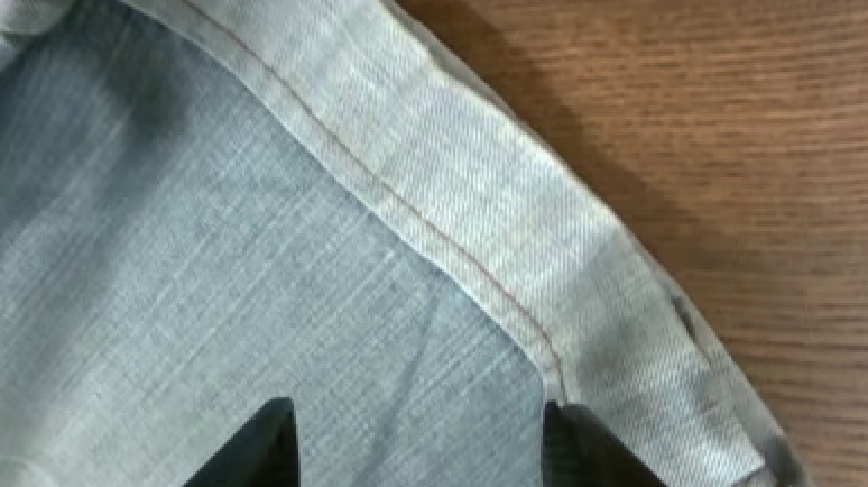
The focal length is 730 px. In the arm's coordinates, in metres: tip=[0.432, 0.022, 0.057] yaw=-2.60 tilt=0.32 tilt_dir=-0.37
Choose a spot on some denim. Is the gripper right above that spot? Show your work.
Denim: pixel (182, 203)
Spot straight below the gripper: (493, 288)
Gap right in the image: about -0.073 m
Gap up in the image: about 0.012 m
Image right, in the arm's axes = (cos(yaw), sin(yaw)) = (cos(-2.60), sin(-2.60)) = (-0.857, -0.516)
Image up, in the arm's axes = (-sin(yaw), cos(yaw)) = (0.516, -0.857)
Move = gap right * image right + gap up * image up = -0.073 * (-0.857, -0.516) + 0.012 * (0.516, -0.857) = (0.069, 0.027) m
Goal = tip + move = (0.432, 0.022) + (0.069, 0.027) = (0.501, 0.049) m
Distance to move = sqrt(0.069^2 + 0.027^2) = 0.074 m
Lined up (within 0.02 m)? 0.074 >= 0.02, so no
